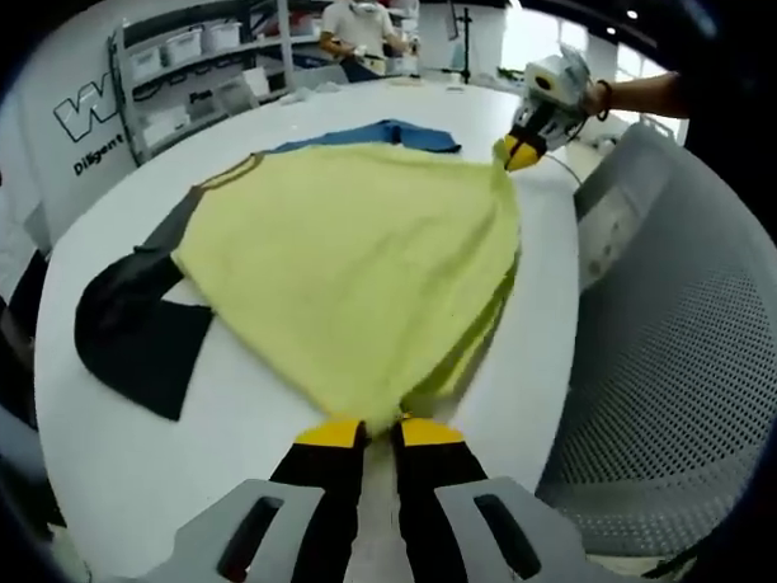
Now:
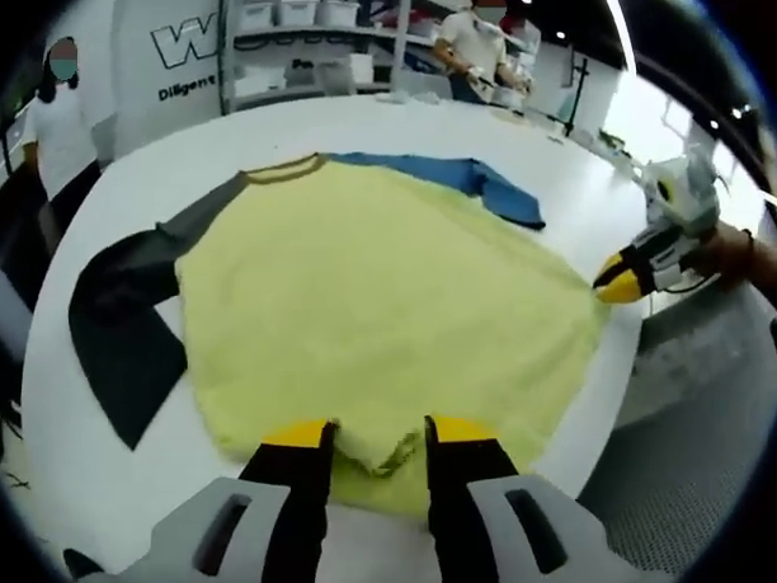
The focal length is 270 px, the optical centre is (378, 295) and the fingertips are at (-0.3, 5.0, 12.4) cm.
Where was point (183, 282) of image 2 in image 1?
[184, 265]
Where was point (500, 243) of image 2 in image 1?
[428, 166]
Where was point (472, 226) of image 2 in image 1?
[401, 162]
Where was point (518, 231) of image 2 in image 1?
[439, 157]
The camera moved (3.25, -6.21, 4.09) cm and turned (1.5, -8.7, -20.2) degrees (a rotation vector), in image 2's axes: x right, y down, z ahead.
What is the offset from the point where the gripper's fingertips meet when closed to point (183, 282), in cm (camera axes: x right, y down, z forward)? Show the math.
Match in image 1: (184, 265)
Lens distortion: noticeable, but triangulation still works here
With the camera's turn undone = (184, 265) rotated by (-1.5, 8.7, 20.2) degrees = (259, 222)
Disparity in x = 259 − 183 = 76 px
Pixels from centre = 259 − 378 = -119 px
Depth = (focal length × move right − pixels from centre × move ahead) ÷ disparity = (270 × 3.25 − (-119) × 4.09) ÷ 76 = (877.5 − (-486.71)) ÷ 76 = 1364.21 ÷ 76 = 18.0 cm
Right of the camera ≈ -16.0 cm
Down from the camera ≈ -1.1 cm
From the fingertips = (right, down, depth) − fingertips = (-16.0, -1.1, 18.0) − (-0.3, 5.0, 12.4) = (-15.7, -6.1, 5.6) cm
Between the fingers? no
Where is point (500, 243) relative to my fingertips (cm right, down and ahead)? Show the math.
Match in image 1: (428, 166)
Lens distortion: too large to triangulate
Estimated depth ≈ 26.1 cm
Right of the camera ≈ 13.0 cm
Down from the camera ≈ -5.5 cm
From the fingertips = (right, down, depth) − fingertips = (13.0, -5.5, 26.1) − (-0.3, 5.0, 12.4) = (13.3, -10.5, 13.7) cm
Between the fingers? no
